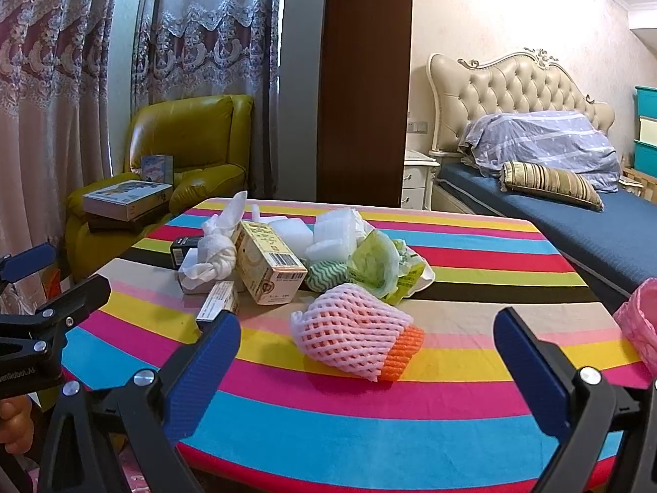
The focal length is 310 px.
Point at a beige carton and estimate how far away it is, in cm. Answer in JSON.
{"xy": [267, 263], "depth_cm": 31.1}
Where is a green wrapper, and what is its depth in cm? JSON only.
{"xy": [381, 268], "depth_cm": 34.5}
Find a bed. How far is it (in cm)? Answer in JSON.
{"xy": [617, 233], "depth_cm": 95.7}
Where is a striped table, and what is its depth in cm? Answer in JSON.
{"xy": [418, 442], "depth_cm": 19.3}
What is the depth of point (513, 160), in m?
1.679
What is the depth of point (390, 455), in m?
0.182
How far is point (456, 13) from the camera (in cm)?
183.6
